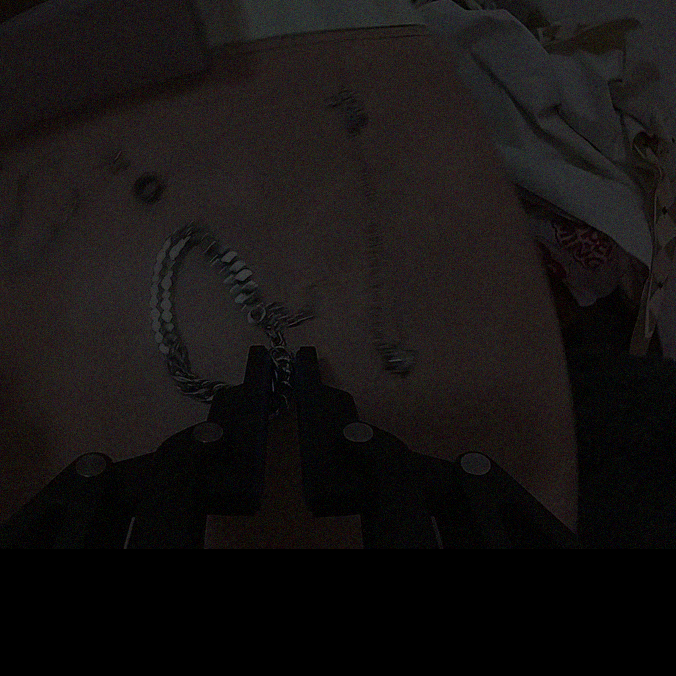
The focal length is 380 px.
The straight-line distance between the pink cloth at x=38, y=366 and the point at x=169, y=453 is 11 centimetres.
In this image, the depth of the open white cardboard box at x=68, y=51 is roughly 12 centimetres.
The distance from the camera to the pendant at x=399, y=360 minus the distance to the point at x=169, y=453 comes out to 8 centimetres.
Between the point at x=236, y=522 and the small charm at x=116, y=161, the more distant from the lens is the small charm at x=116, y=161.
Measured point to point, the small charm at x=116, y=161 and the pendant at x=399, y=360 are 15 centimetres apart.
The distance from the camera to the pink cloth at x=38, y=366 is 12 centimetres.
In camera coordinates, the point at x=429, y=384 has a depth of 14 centimetres.
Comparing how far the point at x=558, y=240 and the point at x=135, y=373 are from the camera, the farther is the point at x=558, y=240.
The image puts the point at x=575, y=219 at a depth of 48 centimetres.
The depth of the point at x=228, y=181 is 15 centimetres.
